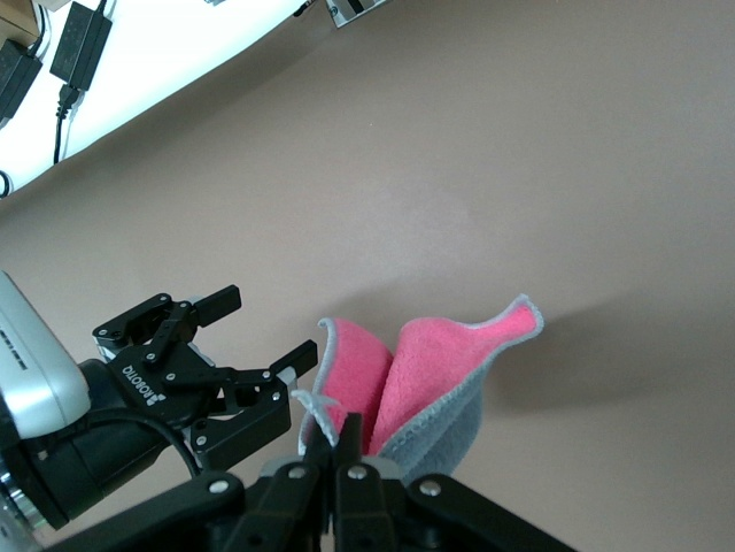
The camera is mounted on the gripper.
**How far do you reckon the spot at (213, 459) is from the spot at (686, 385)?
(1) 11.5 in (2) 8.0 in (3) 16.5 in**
3

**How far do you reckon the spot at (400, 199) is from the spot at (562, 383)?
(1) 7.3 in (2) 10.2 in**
2

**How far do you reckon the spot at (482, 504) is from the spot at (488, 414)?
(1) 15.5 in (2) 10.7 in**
1

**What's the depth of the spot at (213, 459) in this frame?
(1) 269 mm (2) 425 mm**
1

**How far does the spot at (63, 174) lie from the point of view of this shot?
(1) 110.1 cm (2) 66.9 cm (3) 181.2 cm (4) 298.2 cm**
2

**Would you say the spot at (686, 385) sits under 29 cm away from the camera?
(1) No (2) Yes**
1

